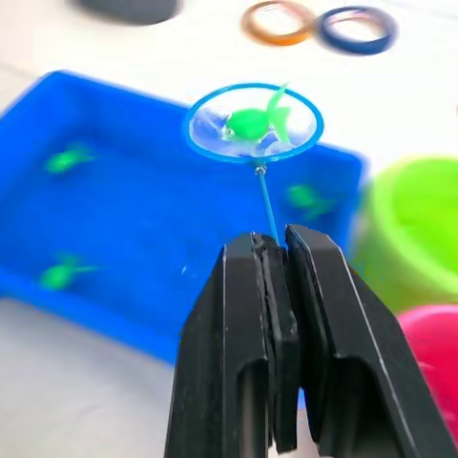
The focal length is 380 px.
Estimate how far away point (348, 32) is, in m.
0.528
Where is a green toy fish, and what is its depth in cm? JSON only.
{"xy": [248, 124], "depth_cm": 21.0}
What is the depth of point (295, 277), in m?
0.074
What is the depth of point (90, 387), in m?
0.251
